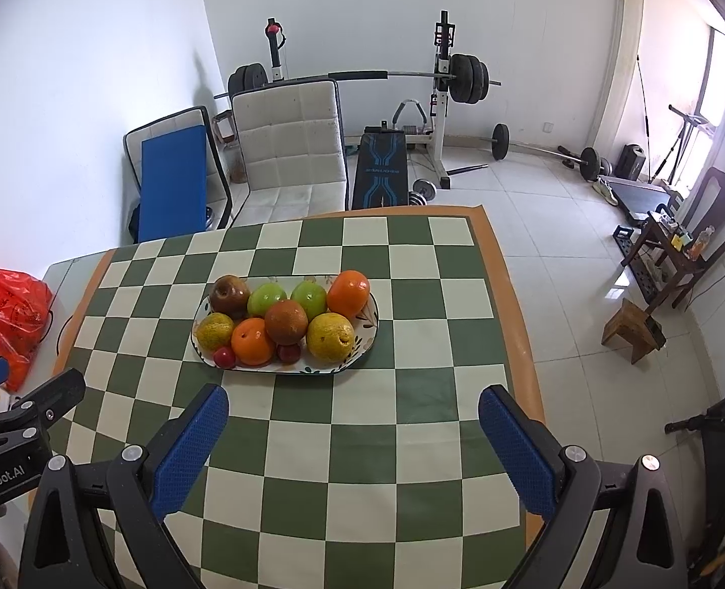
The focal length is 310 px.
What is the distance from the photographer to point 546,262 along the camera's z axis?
1433 mm

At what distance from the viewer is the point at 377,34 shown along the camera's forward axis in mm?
1469

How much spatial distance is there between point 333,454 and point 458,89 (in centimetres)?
186.3

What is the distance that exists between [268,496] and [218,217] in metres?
1.047

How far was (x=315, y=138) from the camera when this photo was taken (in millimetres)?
1018

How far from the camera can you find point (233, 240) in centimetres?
55.5

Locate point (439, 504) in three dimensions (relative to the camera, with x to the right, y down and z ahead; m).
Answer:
(0.091, 0.241, 0.291)

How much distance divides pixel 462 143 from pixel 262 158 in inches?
67.78

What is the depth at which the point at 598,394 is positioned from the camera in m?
0.998

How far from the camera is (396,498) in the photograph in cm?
30.0

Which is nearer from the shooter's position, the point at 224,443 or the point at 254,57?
the point at 224,443

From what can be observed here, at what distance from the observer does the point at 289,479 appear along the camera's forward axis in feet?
1.036

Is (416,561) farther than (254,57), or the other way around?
(254,57)

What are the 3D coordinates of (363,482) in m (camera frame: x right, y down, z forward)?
(0.003, 0.217, 0.313)

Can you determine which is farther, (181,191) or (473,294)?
(181,191)

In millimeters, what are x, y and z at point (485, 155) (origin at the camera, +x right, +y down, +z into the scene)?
(948, -1064, 2091)

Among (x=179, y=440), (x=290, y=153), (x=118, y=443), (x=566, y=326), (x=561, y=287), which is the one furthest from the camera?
(x=561, y=287)

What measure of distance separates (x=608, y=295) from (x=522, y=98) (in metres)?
1.562

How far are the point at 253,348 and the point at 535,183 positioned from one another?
222.1cm

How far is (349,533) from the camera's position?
0.275m

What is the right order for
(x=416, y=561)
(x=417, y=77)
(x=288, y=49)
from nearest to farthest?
1. (x=416, y=561)
2. (x=288, y=49)
3. (x=417, y=77)

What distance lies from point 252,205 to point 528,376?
3.528 feet

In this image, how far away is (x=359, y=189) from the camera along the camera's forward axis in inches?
61.76
